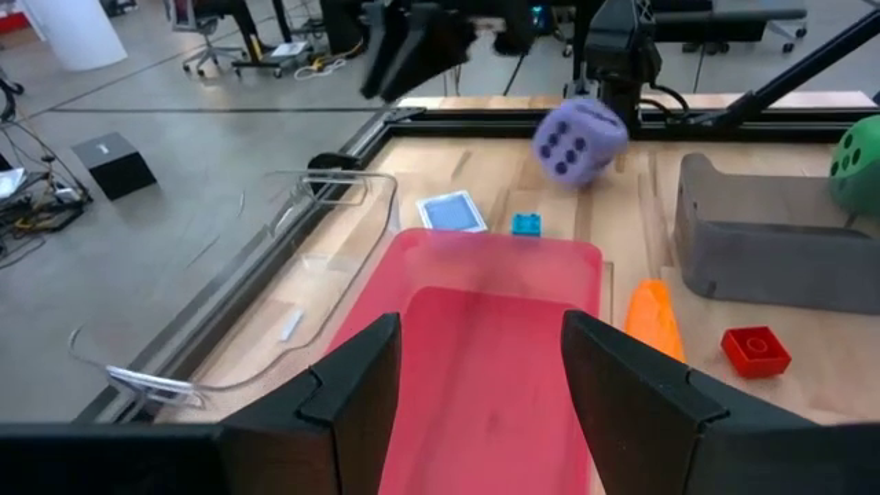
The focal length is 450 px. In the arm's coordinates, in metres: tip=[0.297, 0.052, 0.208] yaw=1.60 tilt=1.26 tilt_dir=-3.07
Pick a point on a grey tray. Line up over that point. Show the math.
Grey tray: at (774, 248)
Where the gripper would land: below the image
Offset right in the image ≈ 0.232 m
Offset up in the image ≈ 0.202 m
Image right, in the arm's axes = (cos(yaw), sin(yaw)) = (cos(1.60), sin(1.60)) = (-0.029, 1.000)
Image up, in the arm's axes = (-sin(yaw), cos(yaw)) = (-1.000, -0.029)
Move = offset right × image right + offset up × image up = 0.232 × (-0.029, 1.000) + 0.202 × (-1.000, -0.029) = (-0.209, 0.226) m
New position = tip + move = (0.297, 0.052) + (-0.209, 0.226) = (0.088, 0.278) m
Distance to move = √((-0.209)² + 0.226²) = 0.308 m
Lined up already (within 0.02 m)? 0.308 ≥ 0.02, so no
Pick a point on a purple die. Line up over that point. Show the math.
Purple die: at (582, 136)
Where the gripper would land: below the image
Offset right in the image ≈ 0.130 m
Offset up in the image ≈ 0.405 m
Image right, in the arm's axes = (cos(yaw), sin(yaw)) = (cos(1.60), sin(1.60)) = (-0.029, 1.000)
Image up, in the arm's axes = (-sin(yaw), cos(yaw)) = (-1.000, -0.029)
Move = offset right × image right + offset up × image up = 0.130 × (-0.029, 1.000) + 0.405 × (-1.000, -0.029) = (-0.409, 0.118) m
New position = tip + move = (0.297, 0.052) + (-0.409, 0.118) = (-0.112, 0.170) m
Distance to move = √((-0.409)² + 0.118²) = 0.426 m
Lined up already (within 0.02 m)? 0.426 ≥ 0.02, so no
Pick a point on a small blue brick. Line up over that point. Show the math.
Small blue brick: at (527, 220)
Where the gripper would land: below the image
Offset right in the image ≈ 0.056 m
Offset up in the image ≈ 0.334 m
Image right, in the arm's axes = (cos(yaw), sin(yaw)) = (cos(1.60), sin(1.60)) = (-0.029, 1.000)
Image up, in the arm's axes = (-sin(yaw), cos(yaw)) = (-1.000, -0.029)
Move = offset right × image right + offset up × image up = 0.056 × (-0.029, 1.000) + 0.334 × (-1.000, -0.029) = (-0.336, 0.046) m
New position = tip + move = (0.297, 0.052) + (-0.336, 0.046) = (-0.039, 0.098) m
Distance to move = √((-0.336)² + 0.046²) = 0.339 m
Lined up already (within 0.02 m)? 0.339 ≥ 0.02, so no
